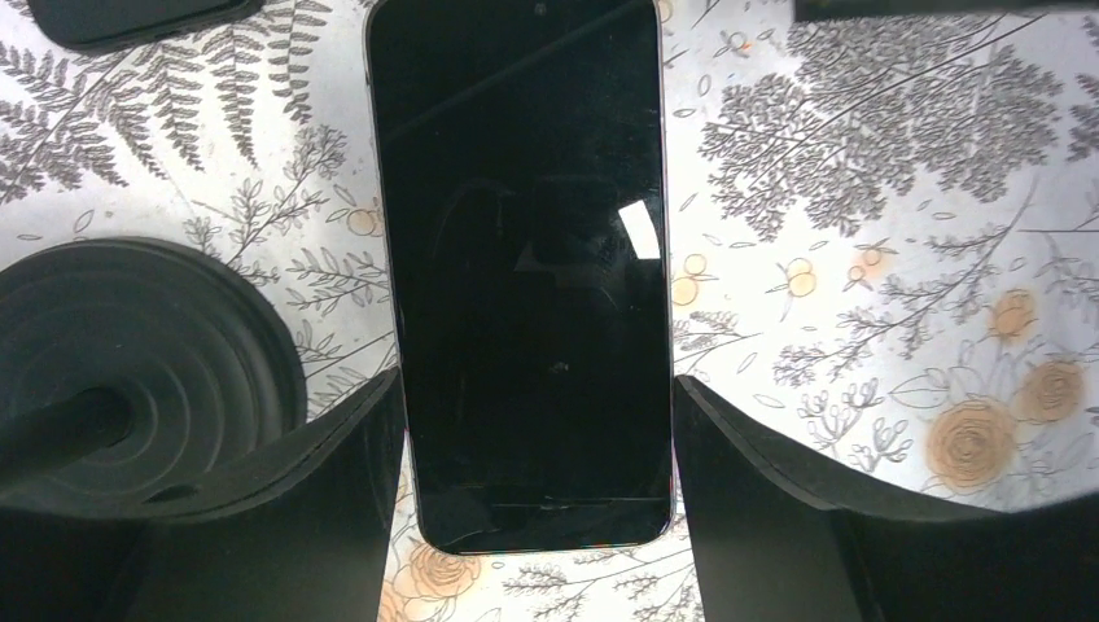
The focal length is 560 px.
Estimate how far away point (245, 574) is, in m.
0.067
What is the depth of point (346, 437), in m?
0.100
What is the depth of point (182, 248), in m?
0.189
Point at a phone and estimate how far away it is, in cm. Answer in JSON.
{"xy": [516, 83], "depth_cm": 12.9}
